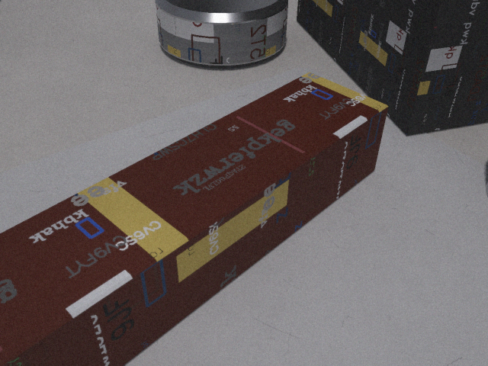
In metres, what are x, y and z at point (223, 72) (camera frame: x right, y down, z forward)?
(-0.012, -0.068, 0.320)

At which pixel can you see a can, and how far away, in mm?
[222,30], 303 mm

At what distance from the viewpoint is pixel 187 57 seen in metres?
0.320

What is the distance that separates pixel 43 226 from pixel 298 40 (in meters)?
0.246

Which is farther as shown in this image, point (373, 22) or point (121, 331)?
point (373, 22)

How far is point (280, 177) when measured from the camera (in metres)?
0.183

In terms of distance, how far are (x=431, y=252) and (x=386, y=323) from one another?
4.2 cm

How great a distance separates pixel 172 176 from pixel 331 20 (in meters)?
0.193

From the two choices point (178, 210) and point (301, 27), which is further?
point (301, 27)

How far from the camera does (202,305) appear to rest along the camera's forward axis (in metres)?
0.183

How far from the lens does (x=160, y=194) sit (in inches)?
6.85

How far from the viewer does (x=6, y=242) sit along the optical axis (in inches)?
6.14

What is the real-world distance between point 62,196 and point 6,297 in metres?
0.092

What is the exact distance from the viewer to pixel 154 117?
0.279 m

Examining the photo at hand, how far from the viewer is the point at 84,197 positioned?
172 mm

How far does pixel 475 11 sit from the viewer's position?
0.758 ft

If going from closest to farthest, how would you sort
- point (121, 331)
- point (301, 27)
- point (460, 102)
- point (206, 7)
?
point (121, 331) → point (460, 102) → point (206, 7) → point (301, 27)

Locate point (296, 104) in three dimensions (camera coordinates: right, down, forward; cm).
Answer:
(2.2, -3.3, 22.1)
